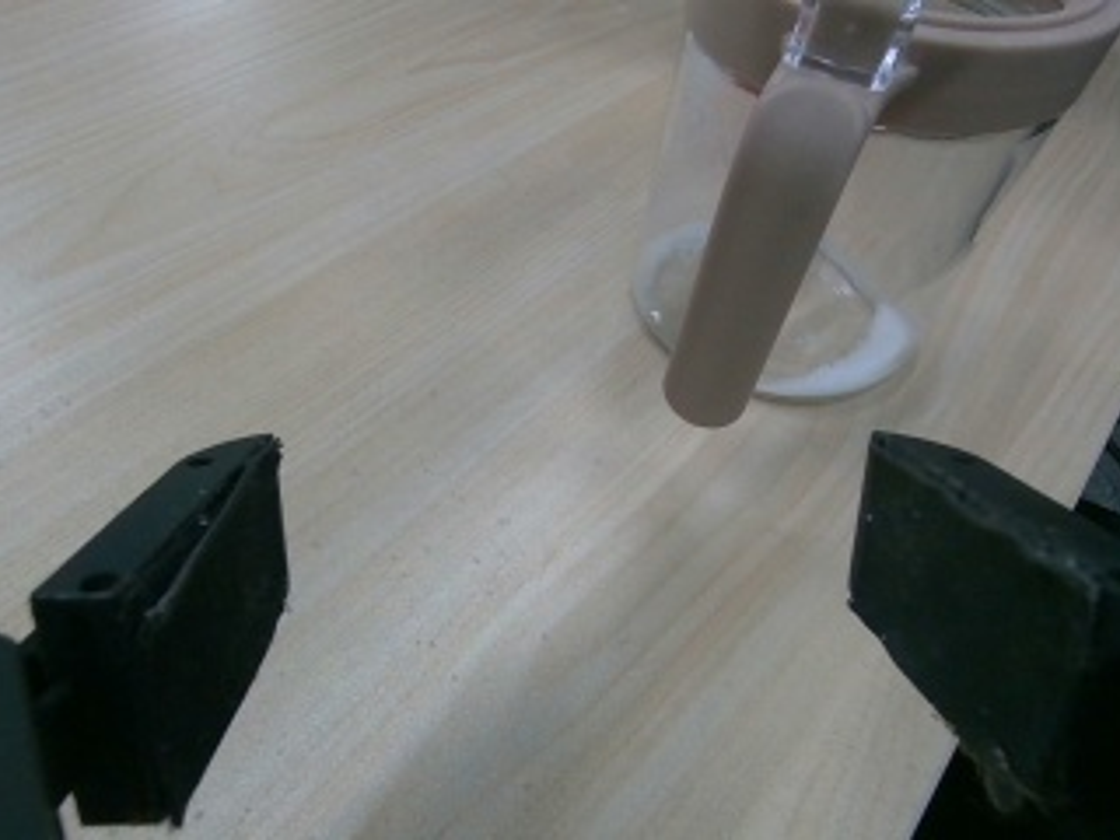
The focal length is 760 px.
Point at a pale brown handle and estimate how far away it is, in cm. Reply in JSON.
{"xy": [813, 117], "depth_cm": 11.7}
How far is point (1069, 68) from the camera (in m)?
0.129
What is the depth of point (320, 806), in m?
0.132
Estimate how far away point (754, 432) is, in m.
0.191
